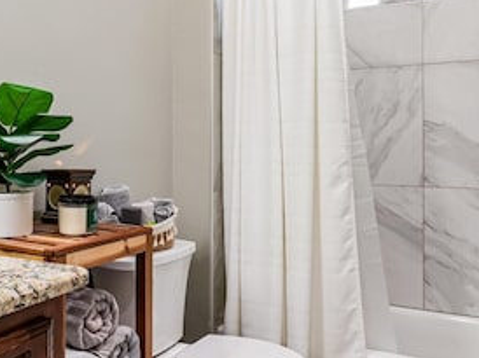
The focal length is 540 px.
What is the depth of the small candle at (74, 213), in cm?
130.3
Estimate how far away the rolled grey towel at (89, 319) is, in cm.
130.2
